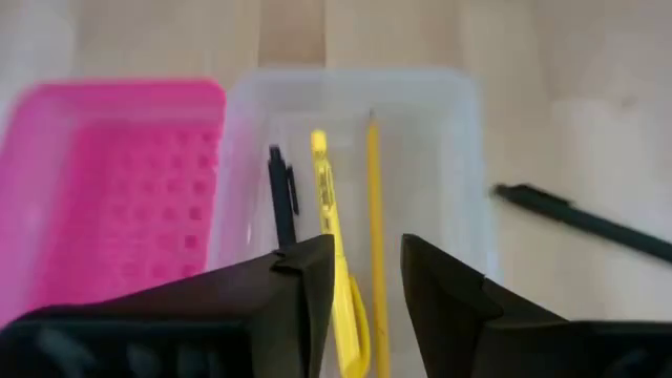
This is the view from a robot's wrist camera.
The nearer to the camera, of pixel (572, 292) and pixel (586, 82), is pixel (572, 292).
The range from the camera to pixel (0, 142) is 0.24m.
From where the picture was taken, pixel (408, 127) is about 0.20m away.
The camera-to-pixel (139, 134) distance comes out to 0.22m.
